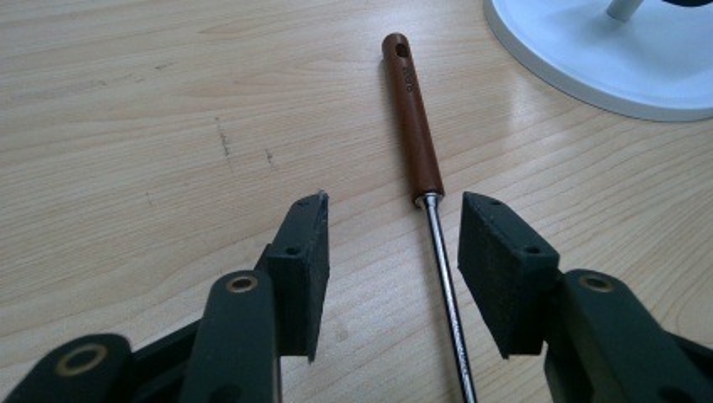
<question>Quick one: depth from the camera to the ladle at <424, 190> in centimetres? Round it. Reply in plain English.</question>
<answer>Around 18 cm.</answer>
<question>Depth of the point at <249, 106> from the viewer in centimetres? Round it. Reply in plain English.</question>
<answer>That's 22 cm.</answer>
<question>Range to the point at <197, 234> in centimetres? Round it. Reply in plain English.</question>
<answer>18 cm.</answer>
